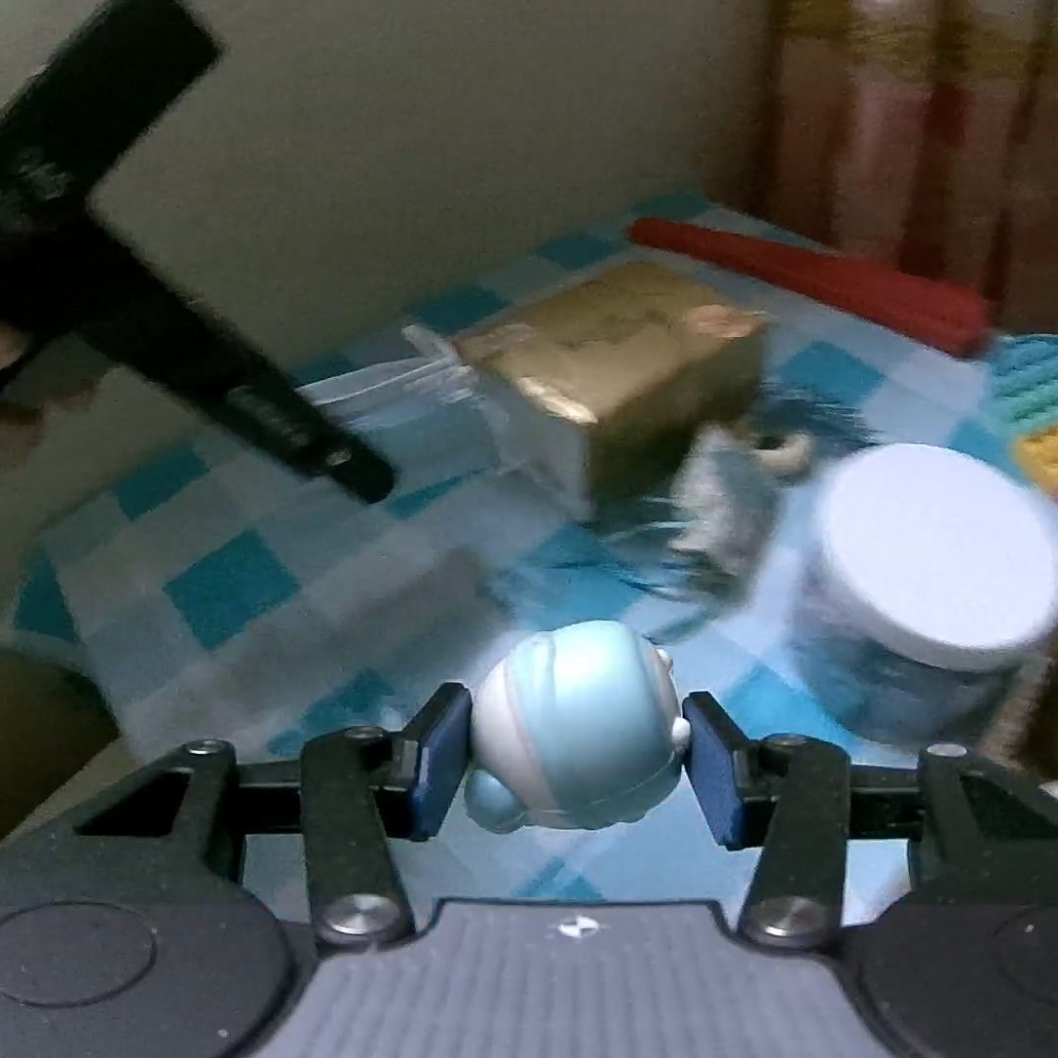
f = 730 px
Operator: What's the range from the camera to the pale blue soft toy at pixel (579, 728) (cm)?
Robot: 12.1 cm
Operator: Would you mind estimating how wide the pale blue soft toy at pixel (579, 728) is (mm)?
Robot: 39 mm
